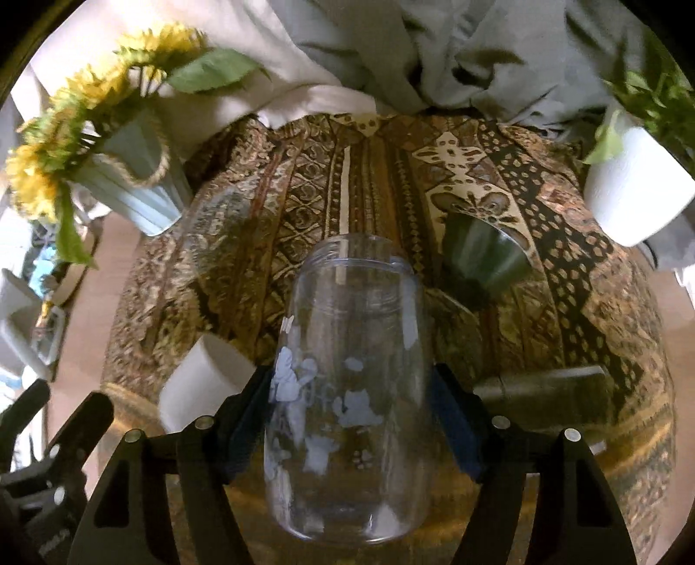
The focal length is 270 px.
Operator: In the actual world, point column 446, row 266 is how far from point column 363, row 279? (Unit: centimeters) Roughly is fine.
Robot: 10cm
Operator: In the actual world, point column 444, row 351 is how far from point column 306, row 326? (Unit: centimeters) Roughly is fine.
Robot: 12cm
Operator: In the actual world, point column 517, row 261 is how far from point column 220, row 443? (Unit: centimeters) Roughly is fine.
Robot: 19cm
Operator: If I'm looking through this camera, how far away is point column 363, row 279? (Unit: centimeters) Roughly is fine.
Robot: 10cm
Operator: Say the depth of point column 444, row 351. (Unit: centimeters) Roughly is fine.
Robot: 18cm
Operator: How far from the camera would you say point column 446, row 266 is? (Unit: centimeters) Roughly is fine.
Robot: 18cm
